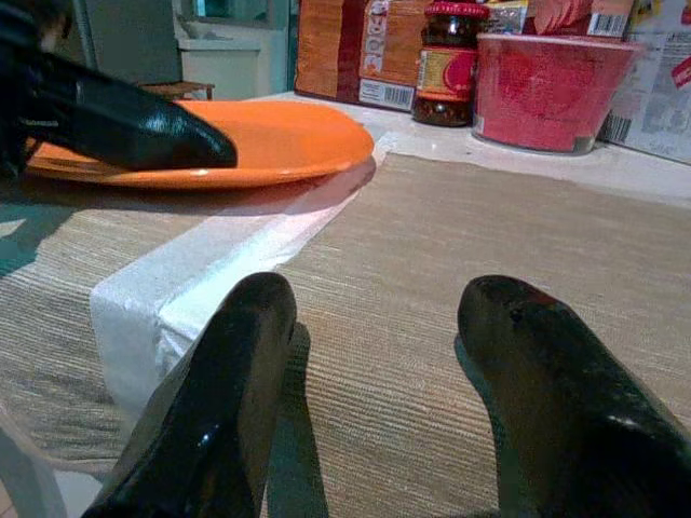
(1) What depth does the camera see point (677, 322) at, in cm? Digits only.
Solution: 13.5
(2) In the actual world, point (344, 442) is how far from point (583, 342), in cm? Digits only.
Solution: 6.0
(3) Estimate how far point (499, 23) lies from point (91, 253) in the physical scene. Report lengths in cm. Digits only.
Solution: 43.0
